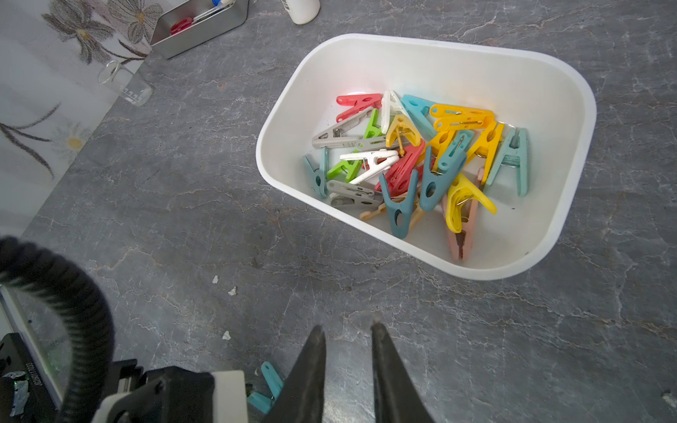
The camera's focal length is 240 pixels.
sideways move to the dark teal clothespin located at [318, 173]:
Left by 0.029m.
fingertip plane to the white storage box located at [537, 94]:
0.142m.
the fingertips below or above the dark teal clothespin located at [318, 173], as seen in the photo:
Below.
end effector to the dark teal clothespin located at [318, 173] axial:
0.186m.
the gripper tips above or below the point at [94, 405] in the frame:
Above.
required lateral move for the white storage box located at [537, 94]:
Right.
